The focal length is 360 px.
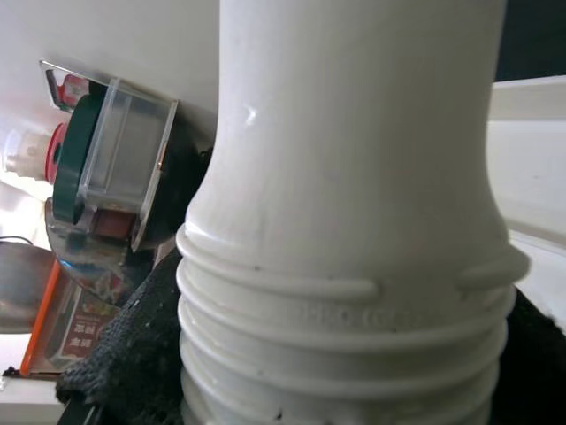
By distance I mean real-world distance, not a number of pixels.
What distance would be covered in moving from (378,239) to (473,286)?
0.020 metres

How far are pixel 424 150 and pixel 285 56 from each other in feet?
0.098

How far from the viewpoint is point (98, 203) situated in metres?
0.848

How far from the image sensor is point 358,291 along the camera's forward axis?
0.192 ft

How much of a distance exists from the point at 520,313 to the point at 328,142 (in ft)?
0.156

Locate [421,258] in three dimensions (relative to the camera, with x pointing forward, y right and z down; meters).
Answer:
(0.062, 0.023, 0.008)

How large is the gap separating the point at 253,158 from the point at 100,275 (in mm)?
1177

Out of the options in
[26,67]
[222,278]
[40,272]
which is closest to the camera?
[222,278]

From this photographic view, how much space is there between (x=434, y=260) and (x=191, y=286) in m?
0.043

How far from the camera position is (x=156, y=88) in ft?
2.569

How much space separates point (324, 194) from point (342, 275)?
1.4 centimetres

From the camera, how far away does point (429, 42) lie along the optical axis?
0.199 ft

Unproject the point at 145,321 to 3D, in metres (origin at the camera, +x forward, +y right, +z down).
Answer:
(0.062, -0.025, 0.019)

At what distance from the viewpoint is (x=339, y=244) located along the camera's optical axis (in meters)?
0.060

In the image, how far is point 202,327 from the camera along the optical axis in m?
0.060

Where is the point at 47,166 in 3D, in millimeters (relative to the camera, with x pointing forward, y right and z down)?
(1150, -779, -148)

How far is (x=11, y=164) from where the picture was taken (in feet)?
4.124

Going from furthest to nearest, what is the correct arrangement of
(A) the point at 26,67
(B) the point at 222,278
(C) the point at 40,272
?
(C) the point at 40,272
(A) the point at 26,67
(B) the point at 222,278

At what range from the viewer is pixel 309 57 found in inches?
2.41

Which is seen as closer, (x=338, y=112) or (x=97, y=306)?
(x=338, y=112)

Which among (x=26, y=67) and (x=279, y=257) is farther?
(x=26, y=67)

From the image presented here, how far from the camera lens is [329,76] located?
61 mm
